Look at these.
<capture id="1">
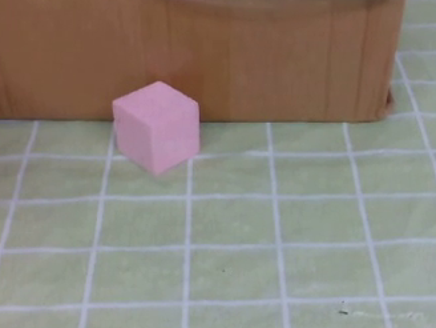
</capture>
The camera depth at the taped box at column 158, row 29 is 475 millimeters.
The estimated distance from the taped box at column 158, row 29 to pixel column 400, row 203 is 171 millimeters.
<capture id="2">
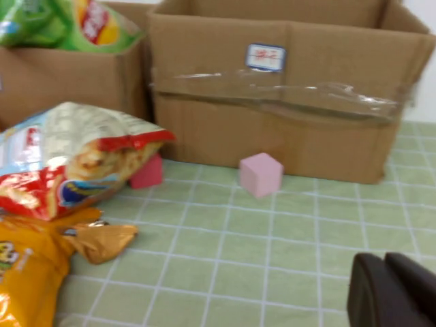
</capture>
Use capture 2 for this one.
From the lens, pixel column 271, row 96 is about 450 millimeters away.
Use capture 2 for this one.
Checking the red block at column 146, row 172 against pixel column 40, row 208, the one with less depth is pixel column 40, row 208.
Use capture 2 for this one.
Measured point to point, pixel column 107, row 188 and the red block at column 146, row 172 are 75 millimeters apart.
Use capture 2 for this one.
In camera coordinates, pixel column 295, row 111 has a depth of 460 millimeters.
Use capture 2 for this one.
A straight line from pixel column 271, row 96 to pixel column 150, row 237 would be 199 millimeters long.
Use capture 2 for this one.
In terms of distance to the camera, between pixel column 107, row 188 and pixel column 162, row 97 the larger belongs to pixel column 162, row 97.
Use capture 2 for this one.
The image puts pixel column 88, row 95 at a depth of 465 millimeters.
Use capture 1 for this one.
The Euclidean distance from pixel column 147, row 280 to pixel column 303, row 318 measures 83 millimeters.
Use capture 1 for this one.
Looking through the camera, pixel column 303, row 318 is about 387 millimeters away.
